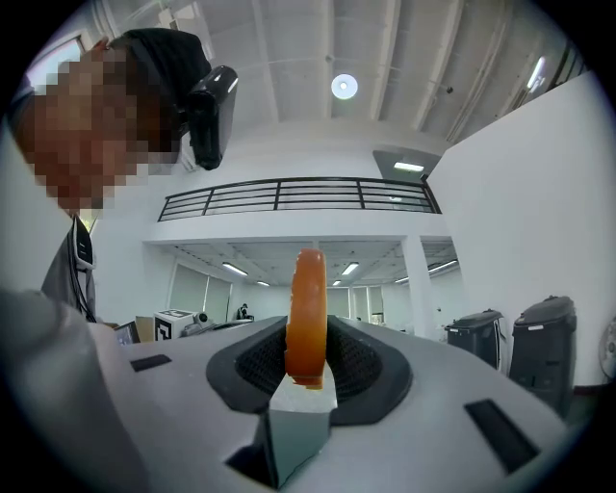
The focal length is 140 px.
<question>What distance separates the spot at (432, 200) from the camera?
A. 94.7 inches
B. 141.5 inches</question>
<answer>A.</answer>
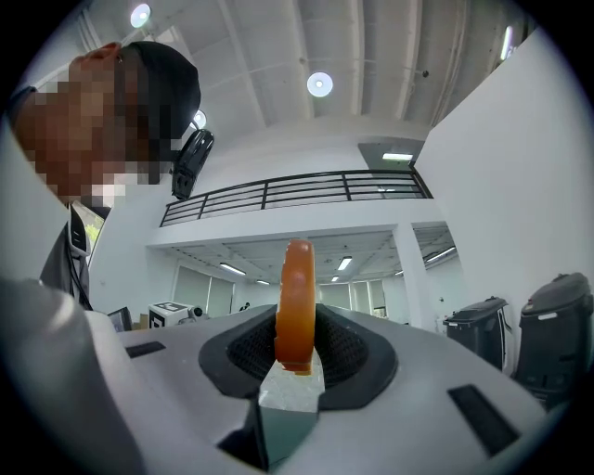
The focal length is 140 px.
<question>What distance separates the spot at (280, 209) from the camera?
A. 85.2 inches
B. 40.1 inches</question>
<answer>A.</answer>
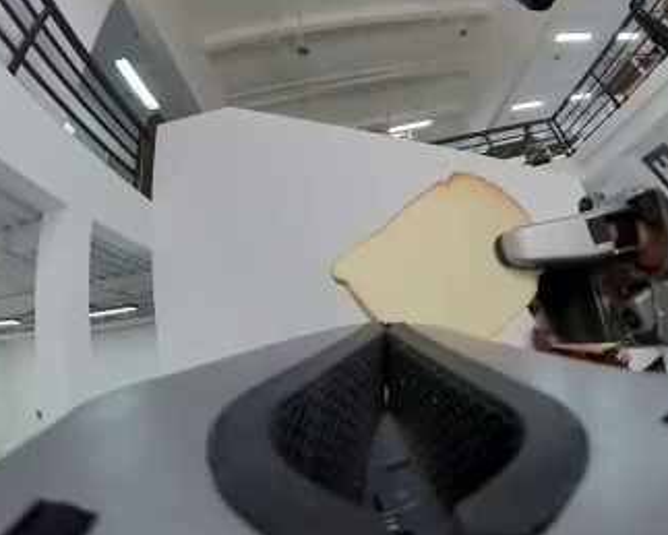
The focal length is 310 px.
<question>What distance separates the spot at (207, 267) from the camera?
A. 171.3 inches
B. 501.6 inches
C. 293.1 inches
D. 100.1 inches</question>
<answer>D.</answer>
